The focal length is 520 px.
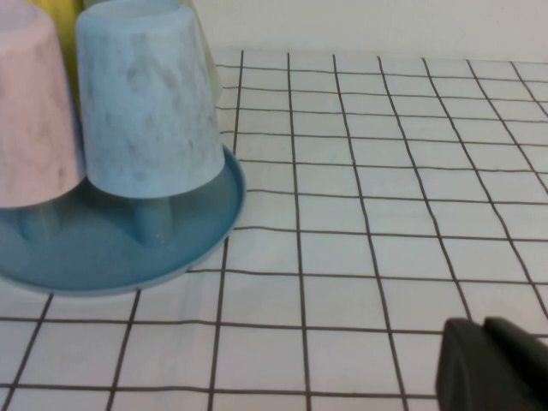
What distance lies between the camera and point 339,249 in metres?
0.34

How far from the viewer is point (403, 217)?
371 millimetres

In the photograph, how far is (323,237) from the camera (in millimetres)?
350

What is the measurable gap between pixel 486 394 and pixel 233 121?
1.297 ft

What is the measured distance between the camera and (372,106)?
48.8 cm

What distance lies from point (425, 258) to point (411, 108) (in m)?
0.20

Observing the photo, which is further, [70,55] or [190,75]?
[70,55]

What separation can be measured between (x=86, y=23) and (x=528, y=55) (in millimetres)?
501

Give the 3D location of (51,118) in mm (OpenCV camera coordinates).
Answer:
(-105, -47, 249)

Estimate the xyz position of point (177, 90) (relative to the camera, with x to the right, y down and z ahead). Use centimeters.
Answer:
(-4.7, -6.3, 26.1)

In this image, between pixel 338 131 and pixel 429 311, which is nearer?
pixel 429 311

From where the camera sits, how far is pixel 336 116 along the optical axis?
0.47 m

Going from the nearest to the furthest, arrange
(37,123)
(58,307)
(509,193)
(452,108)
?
(37,123) < (58,307) < (509,193) < (452,108)

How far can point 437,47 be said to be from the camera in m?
0.57

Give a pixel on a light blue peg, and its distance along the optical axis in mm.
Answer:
[154, 218], 328 mm

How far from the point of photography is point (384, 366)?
27.9cm

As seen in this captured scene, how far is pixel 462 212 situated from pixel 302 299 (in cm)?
14.7

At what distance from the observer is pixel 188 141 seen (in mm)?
277
